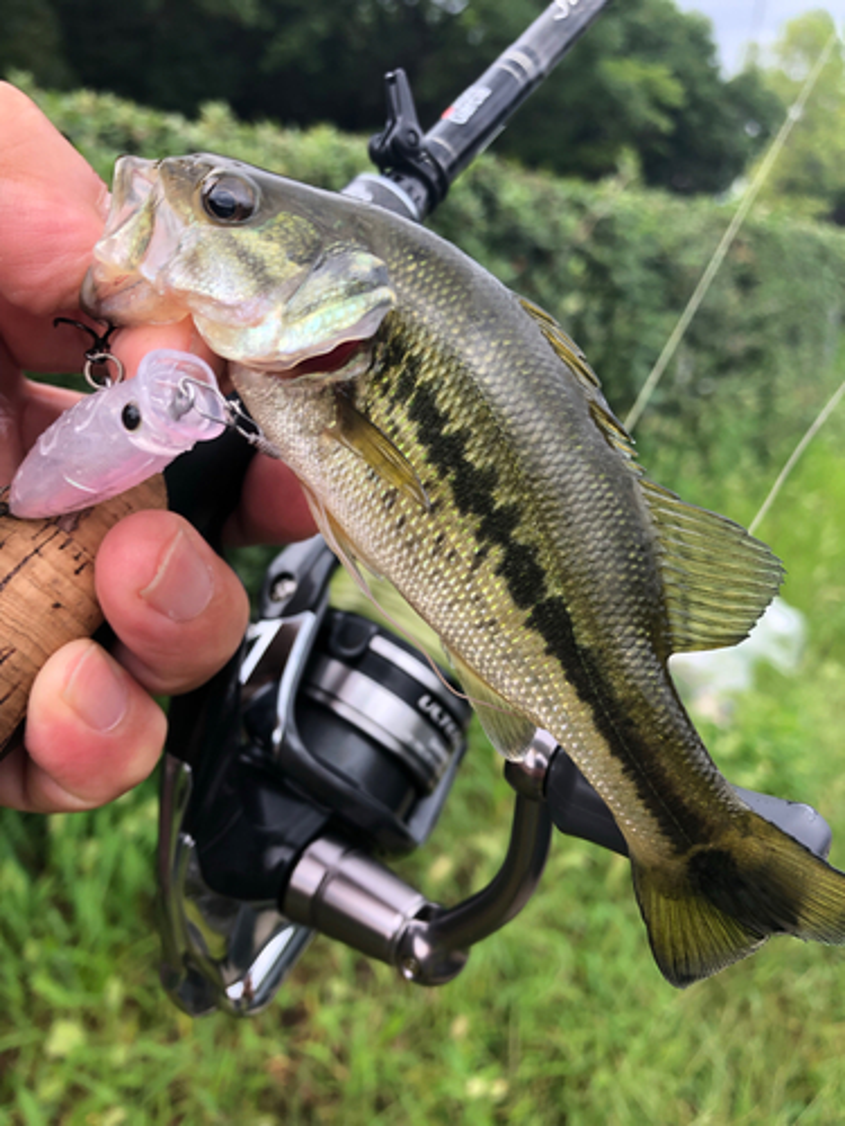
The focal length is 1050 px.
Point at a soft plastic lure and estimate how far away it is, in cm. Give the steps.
Location: (120, 435)
Edge pixels: (10, 505), (215, 379)
Span in pixels = sqrt((215 - 10)^2 + (505 - 379)^2) = 241 px
Real span ≈ 3.6 cm
Distance from the camera = focal length * real span / span in pixels = 1050 * 3.6 / 241 = 15.7 cm
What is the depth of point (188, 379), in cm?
15.5
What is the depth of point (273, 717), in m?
0.22
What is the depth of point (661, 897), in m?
0.17
